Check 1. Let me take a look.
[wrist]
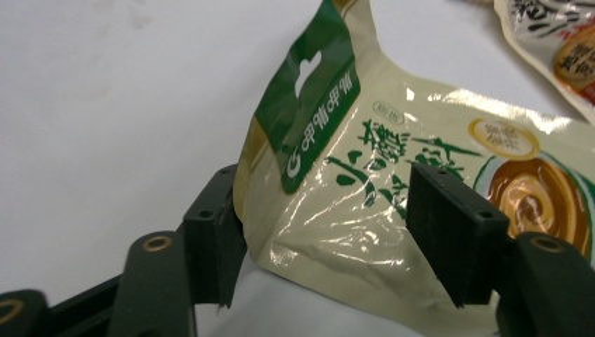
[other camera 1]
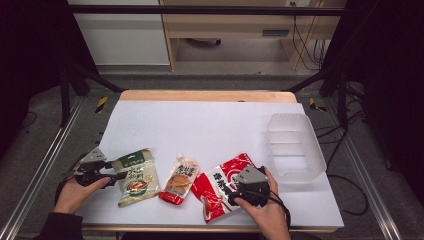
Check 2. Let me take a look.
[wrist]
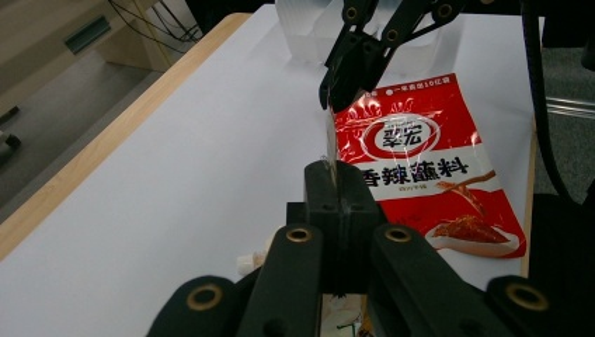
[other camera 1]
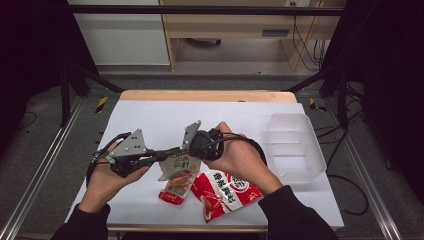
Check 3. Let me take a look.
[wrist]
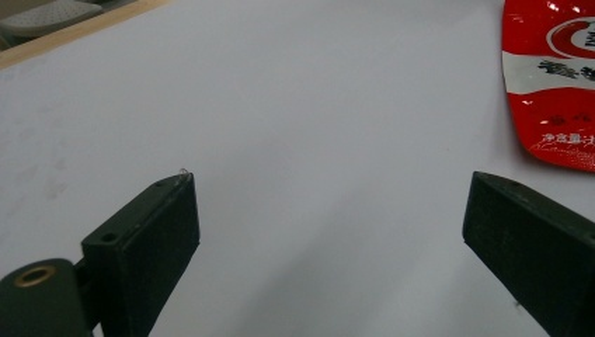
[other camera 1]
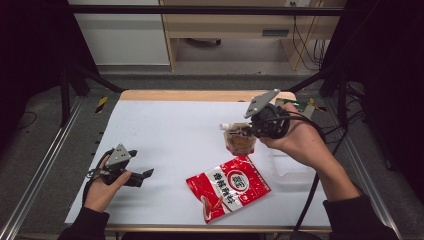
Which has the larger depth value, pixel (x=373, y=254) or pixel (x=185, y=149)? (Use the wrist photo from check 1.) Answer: That's pixel (x=185, y=149).
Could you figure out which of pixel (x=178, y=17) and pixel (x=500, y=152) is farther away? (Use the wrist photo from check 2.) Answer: Pixel (x=178, y=17) is further away.
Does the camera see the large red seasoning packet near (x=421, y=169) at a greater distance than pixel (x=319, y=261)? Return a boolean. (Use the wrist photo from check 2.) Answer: true
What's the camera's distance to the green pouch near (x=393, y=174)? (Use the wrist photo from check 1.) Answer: The green pouch near (x=393, y=174) sits about 142 millimeters away.
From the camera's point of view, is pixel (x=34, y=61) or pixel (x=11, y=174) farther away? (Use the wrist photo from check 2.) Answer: Looks like pixel (x=11, y=174).
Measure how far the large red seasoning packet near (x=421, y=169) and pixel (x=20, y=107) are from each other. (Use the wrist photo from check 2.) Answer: About 2251 millimeters, straight-line.
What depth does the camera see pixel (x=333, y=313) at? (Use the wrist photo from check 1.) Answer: 114 millimeters.
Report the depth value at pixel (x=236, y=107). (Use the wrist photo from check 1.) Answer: Around 157 millimeters.
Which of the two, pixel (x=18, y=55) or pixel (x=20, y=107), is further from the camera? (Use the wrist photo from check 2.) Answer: Pixel (x=20, y=107) lies farther out.
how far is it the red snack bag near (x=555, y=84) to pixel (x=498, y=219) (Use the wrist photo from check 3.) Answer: ~189 millimeters
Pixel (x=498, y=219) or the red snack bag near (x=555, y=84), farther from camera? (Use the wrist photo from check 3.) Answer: The red snack bag near (x=555, y=84) is the farther one.
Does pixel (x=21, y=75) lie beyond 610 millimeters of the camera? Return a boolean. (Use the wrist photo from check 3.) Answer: false
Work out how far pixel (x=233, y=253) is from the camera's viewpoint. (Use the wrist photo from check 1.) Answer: About 82 millimeters.
